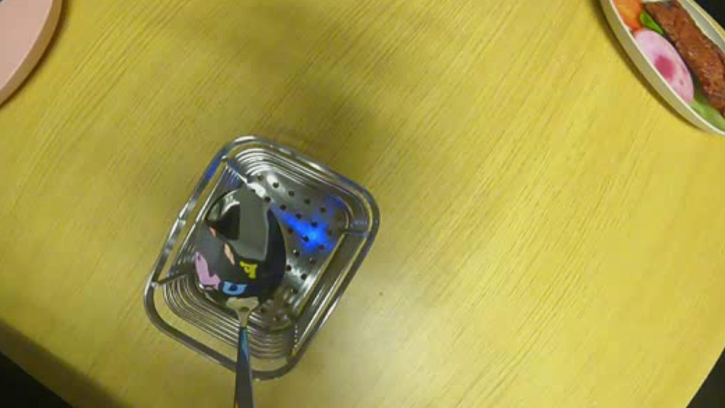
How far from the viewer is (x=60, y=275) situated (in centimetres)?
25.5

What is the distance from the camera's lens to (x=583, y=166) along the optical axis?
307mm

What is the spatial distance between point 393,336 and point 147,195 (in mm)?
188

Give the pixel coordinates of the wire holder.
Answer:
(324, 276)

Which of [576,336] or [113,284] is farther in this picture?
[576,336]

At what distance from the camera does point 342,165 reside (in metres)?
0.29

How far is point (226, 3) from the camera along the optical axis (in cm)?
29.3

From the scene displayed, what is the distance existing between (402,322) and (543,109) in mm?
200

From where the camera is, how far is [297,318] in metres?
0.26

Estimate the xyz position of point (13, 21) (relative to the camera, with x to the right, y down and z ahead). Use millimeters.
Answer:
(-256, -198, 266)

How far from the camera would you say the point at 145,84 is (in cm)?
27.9

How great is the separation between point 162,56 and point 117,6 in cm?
7.3

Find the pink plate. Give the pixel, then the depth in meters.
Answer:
[14,67], 0.261 meters

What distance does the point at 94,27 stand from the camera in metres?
0.28

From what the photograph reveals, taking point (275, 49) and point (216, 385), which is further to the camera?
point (275, 49)

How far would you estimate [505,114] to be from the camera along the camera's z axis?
11.94 inches

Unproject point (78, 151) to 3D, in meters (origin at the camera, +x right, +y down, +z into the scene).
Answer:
(-0.185, -0.052, 0.268)

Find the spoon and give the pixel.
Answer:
(243,352)

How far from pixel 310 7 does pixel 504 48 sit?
0.14 meters
